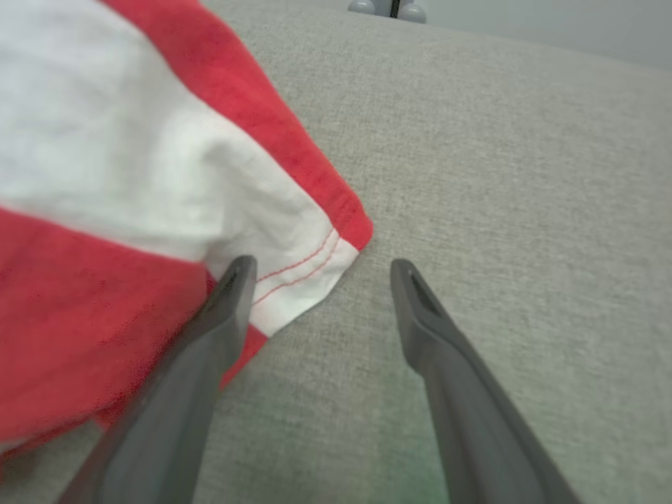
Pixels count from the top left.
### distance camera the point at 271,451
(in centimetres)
9.1

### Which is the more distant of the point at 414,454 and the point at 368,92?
point at 368,92

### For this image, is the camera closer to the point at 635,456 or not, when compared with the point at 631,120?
yes

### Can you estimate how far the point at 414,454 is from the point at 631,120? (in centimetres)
19.7

